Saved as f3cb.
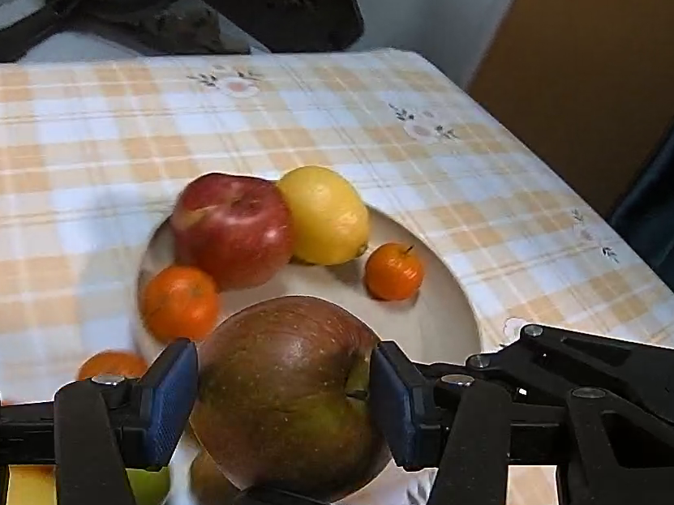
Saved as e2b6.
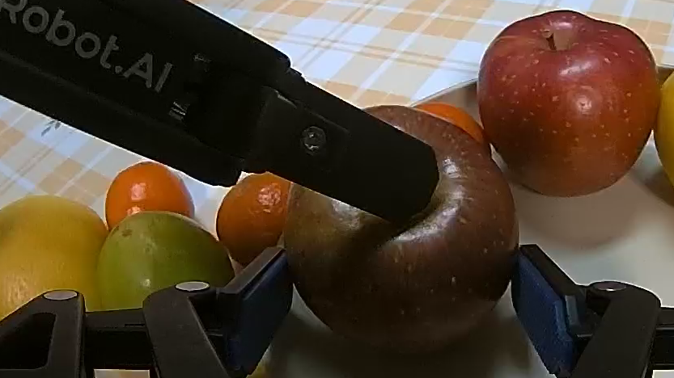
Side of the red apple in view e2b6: right.
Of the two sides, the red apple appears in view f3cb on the left.
